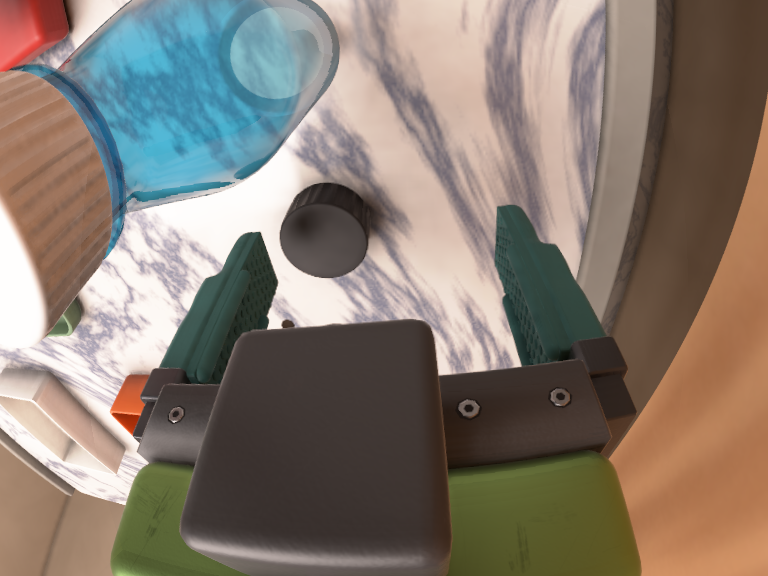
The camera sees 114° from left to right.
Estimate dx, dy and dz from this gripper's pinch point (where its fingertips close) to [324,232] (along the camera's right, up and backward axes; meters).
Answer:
(-0.027, 0.009, -0.025)

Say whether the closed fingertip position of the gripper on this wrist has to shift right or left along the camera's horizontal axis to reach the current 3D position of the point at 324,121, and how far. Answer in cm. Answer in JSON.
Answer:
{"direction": "left", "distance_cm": 2.6}

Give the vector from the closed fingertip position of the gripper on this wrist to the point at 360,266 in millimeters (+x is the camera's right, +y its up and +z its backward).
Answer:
(-12, -5, -67)

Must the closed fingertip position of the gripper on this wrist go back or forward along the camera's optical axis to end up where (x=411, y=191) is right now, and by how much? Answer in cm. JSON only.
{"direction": "forward", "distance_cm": 3.6}

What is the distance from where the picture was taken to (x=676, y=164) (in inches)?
32.53

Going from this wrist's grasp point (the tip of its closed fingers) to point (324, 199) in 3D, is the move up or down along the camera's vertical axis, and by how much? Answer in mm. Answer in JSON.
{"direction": "up", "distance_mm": 24}

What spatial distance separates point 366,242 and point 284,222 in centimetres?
4.1

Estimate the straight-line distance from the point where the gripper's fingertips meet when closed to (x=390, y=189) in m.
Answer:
0.049

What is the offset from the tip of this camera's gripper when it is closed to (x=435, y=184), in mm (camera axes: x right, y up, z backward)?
(28, 35, -34)

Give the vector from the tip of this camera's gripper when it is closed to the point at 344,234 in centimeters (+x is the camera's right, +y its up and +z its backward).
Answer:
(-1.7, 0.8, -2.5)

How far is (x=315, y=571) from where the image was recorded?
34mm

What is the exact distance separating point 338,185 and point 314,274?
0.047m

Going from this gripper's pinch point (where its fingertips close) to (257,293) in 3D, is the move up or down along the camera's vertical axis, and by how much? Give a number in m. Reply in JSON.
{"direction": "down", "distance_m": 0.019}

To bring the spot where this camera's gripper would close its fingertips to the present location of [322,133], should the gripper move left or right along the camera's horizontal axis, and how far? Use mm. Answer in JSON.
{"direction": "left", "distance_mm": 28}

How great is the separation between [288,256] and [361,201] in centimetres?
4.6

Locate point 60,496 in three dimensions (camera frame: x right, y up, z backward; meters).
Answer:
(-1.905, -1.228, -1.473)

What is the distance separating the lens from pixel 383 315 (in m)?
0.249

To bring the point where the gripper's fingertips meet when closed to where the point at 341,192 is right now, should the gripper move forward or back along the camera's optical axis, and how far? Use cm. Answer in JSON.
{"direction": "forward", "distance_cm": 2.8}

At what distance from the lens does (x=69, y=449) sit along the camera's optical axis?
1.356 feet

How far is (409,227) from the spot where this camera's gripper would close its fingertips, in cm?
5.5
